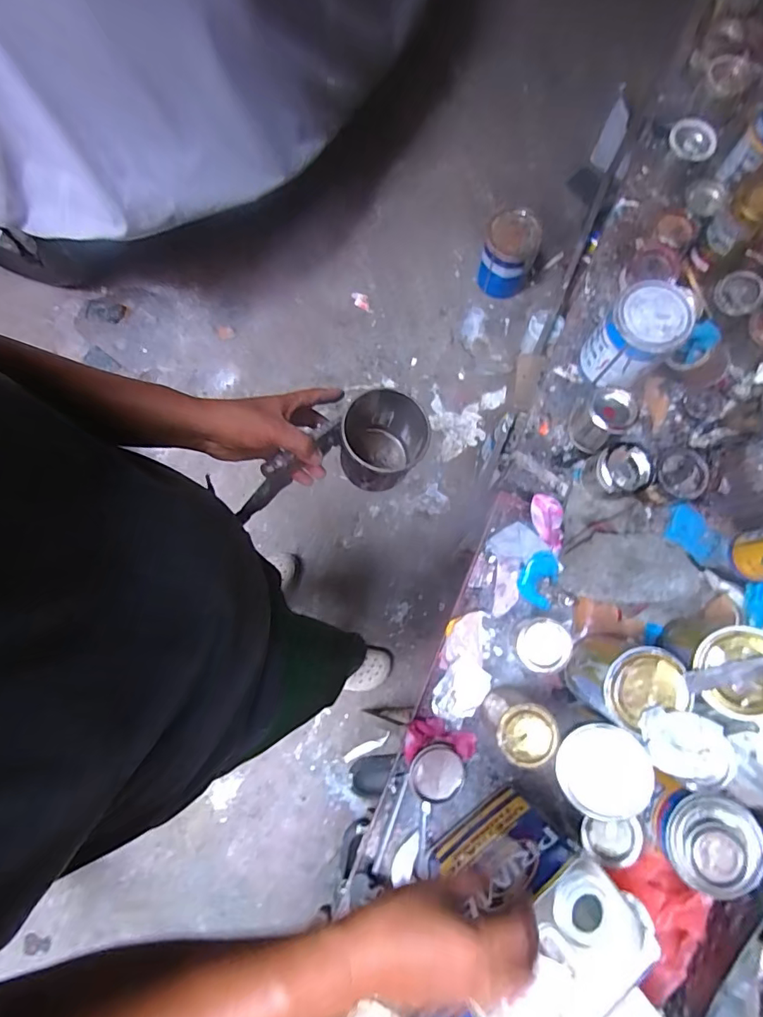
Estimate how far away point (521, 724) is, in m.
0.615
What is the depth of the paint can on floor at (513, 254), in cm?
150.8
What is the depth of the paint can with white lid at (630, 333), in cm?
70.0
